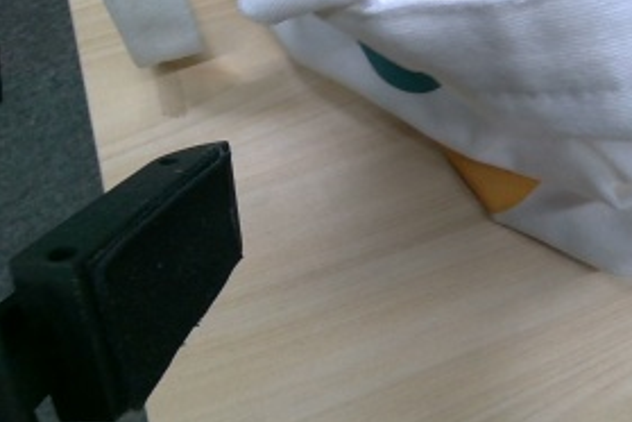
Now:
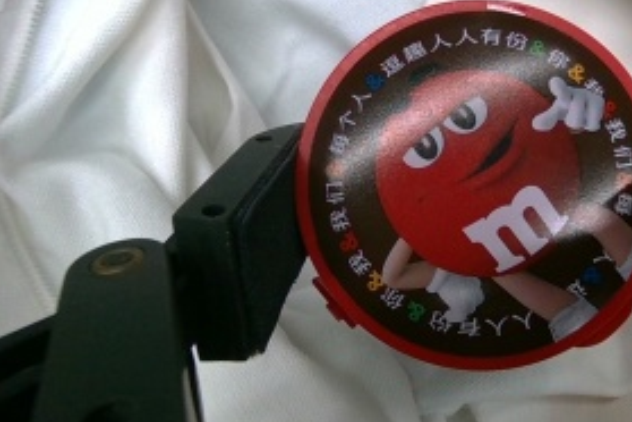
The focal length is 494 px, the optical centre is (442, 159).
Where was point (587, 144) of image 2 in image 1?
out of view
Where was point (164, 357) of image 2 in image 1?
on the gripper
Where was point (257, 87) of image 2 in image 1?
out of view
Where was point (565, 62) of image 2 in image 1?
out of view
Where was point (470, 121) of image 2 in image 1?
out of view
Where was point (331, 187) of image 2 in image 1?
out of view
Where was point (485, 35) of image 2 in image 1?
out of view
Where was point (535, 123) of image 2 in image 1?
out of view
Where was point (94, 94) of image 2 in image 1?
out of view
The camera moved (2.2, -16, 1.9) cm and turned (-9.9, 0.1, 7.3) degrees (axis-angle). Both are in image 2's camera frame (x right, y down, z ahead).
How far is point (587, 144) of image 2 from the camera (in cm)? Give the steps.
Match in image 1: out of view, so can't triangulate
Depth by eye ≈ 7.5 cm
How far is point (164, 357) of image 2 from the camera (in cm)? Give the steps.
Match in image 1: it moves with the camera, so can't triangulate
Depth by eye ≈ 5.1 cm
